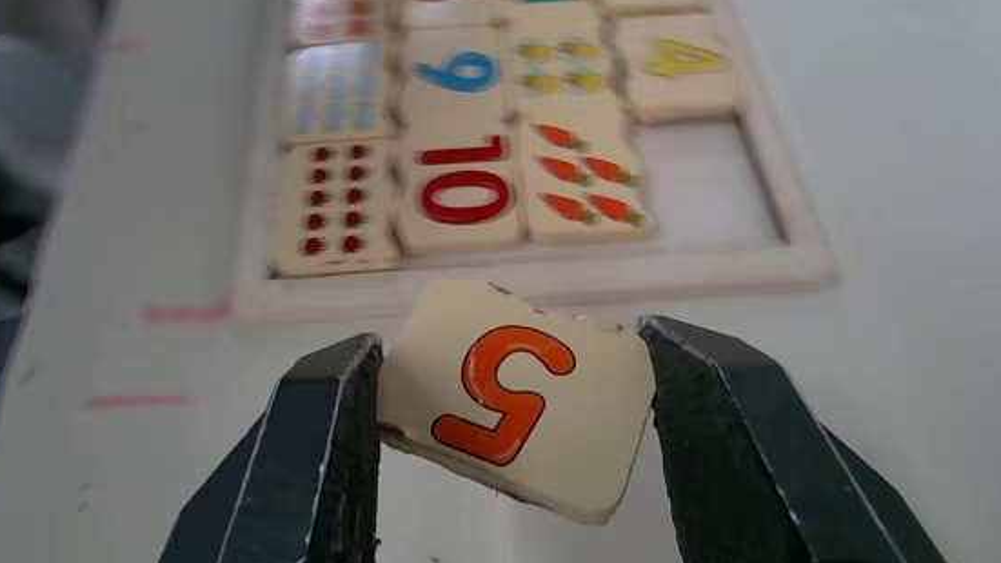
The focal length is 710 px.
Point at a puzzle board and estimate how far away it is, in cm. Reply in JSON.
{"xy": [511, 95], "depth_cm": 17.8}
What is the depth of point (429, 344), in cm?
10.0
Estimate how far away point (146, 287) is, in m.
0.162
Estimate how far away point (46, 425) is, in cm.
14.6
